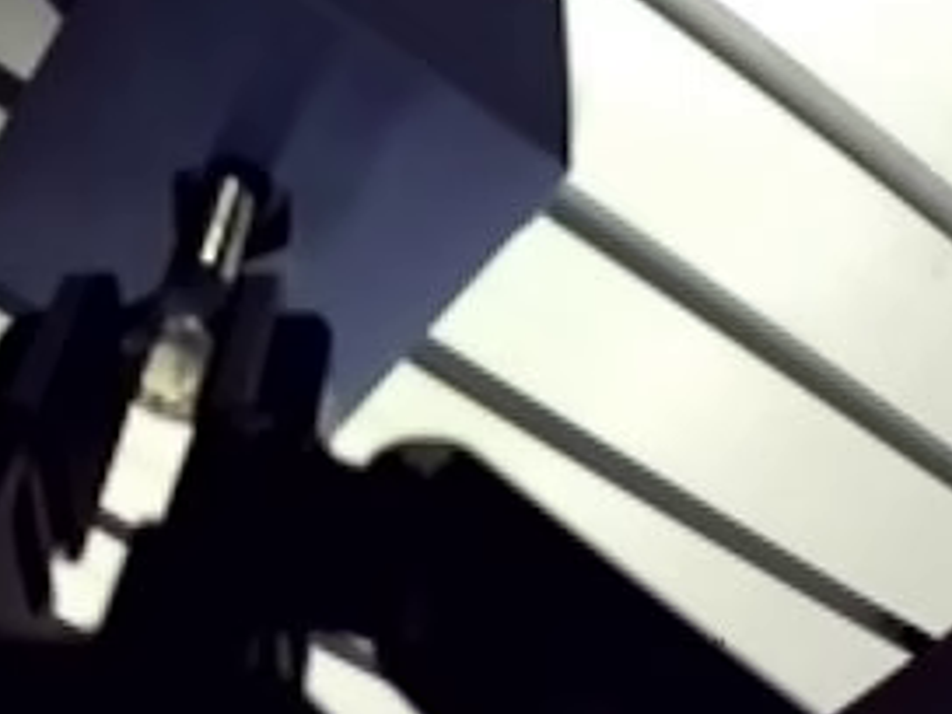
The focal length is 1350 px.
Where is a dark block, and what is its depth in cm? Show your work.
Position in the image: (309, 36)
Opposite edges: (66, 19), (549, 198)
Size in the image = sqrt((549 - 66)**2 + (198 - 19)**2) = 515 px
Actual size ~ 7.6 cm
Distance = focal length * actual size / size in the image = 1350 * 7.6 / 515 = 19.9 cm
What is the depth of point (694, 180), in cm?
27.5
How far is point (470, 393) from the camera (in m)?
0.31
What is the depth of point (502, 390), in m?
0.31
